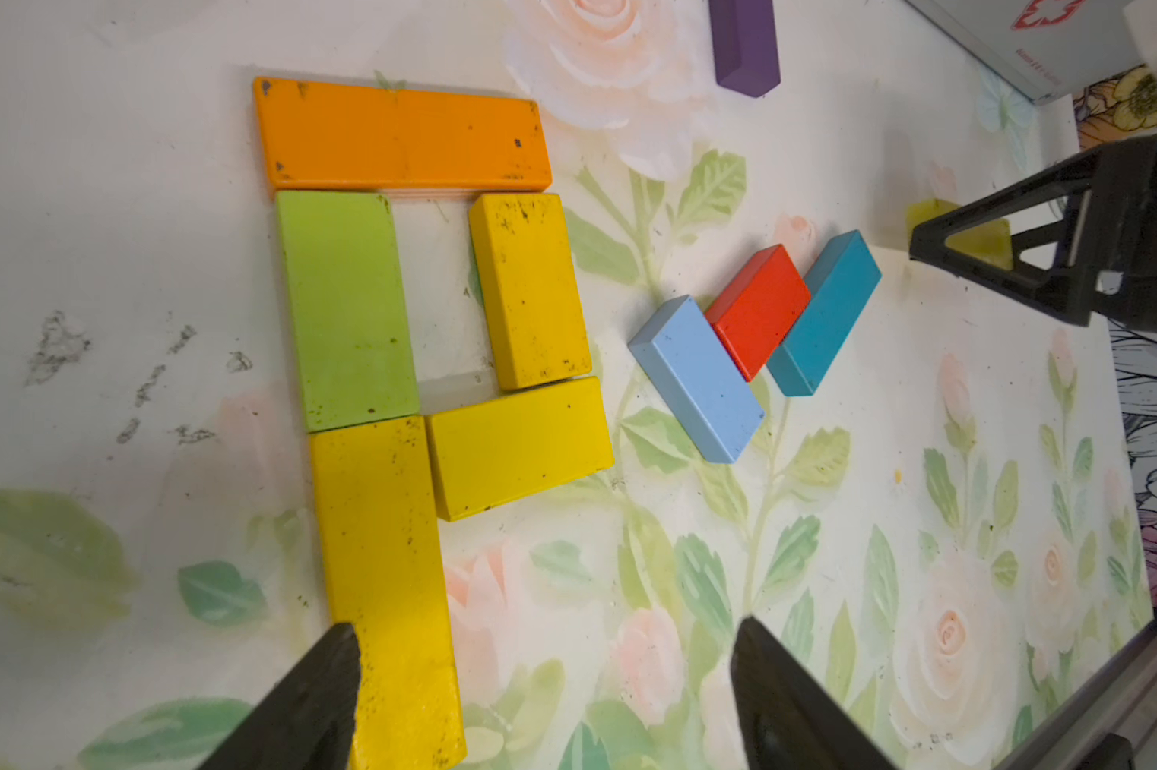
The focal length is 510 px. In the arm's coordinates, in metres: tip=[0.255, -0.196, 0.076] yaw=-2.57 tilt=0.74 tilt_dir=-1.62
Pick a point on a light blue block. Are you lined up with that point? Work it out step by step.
Light blue block: pixel (695, 380)
Where the gripper would land, going straight down: (443, 563)
Gap right in the image ~ 0.095 m
Gap up in the image ~ 0.057 m
Image right, in the arm's axes = (cos(yaw), sin(yaw)) = (cos(-2.57), sin(-2.57)) = (-0.841, -0.541)
Image up, in the arm's axes = (-sin(yaw), cos(yaw)) = (0.541, -0.841)
Move = gap right * image right + gap up * image up = 0.095 * (-0.841, -0.541) + 0.057 * (0.541, -0.841) = (-0.049, -0.099) m
New position = tip + move = (0.255, -0.196) + (-0.049, -0.099) = (0.206, -0.295) m
Length of the move = sqrt((-0.049)**2 + (-0.099)**2) = 0.110 m
Lined up (within 0.02 m)? 0.110 >= 0.02, so no
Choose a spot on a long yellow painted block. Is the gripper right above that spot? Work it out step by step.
Long yellow painted block: pixel (388, 601)
Where the gripper would land, going straight down: (443, 563)
Gap right in the image ~ -0.020 m
Gap up in the image ~ -0.003 m
Image right, in the arm's axes = (cos(yaw), sin(yaw)) = (cos(-2.57), sin(-2.57)) = (-0.841, -0.541)
Image up, in the arm's axes = (-sin(yaw), cos(yaw)) = (0.541, -0.841)
Move = gap right * image right + gap up * image up = -0.020 * (-0.841, -0.541) + (-0.003) * (0.541, -0.841) = (0.015, 0.013) m
New position = tip + move = (0.255, -0.196) + (0.015, 0.013) = (0.270, -0.183) m
Length of the move = sqrt(0.015**2 + 0.013**2) = 0.01985 m
Lined up (within 0.02 m)? 0.01985 < 0.02, so yes
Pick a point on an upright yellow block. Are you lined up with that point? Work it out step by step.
Upright yellow block: pixel (528, 290)
Where the gripper would land, going straight down: (443, 563)
Gap right in the image ~ 0.023 m
Gap up in the image ~ 0.082 m
Image right, in the arm's axes = (cos(yaw), sin(yaw)) = (cos(-2.57), sin(-2.57)) = (-0.841, -0.541)
Image up, in the arm's axes = (-sin(yaw), cos(yaw)) = (0.541, -0.841)
Move = gap right * image right + gap up * image up = 0.023 * (-0.841, -0.541) + 0.082 * (0.541, -0.841) = (0.025, -0.081) m
New position = tip + move = (0.255, -0.196) + (0.025, -0.081) = (0.280, -0.277) m
Length of the move = sqrt(0.025**2 + (-0.081)**2) = 0.085 m
Lined up (within 0.02 m)? 0.085 >= 0.02, so no
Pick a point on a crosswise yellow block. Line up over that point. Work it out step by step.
Crosswise yellow block: pixel (521, 448)
Where the gripper would land, going straight down: (443, 563)
Gap right in the image ~ 0.019 m
Gap up in the image ~ 0.034 m
Image right, in the arm's axes = (cos(yaw), sin(yaw)) = (cos(-2.57), sin(-2.57)) = (-0.841, -0.541)
Image up, in the arm's axes = (-sin(yaw), cos(yaw)) = (0.541, -0.841)
Move = gap right * image right + gap up * image up = 0.019 * (-0.841, -0.541) + 0.034 * (0.541, -0.841) = (0.002, -0.039) m
New position = tip + move = (0.255, -0.196) + (0.002, -0.039) = (0.257, -0.235) m
Length of the move = sqrt(0.002**2 + (-0.039)**2) = 0.039 m
Lined up before the move (within 0.02 m)? 0.039 >= 0.02, so no
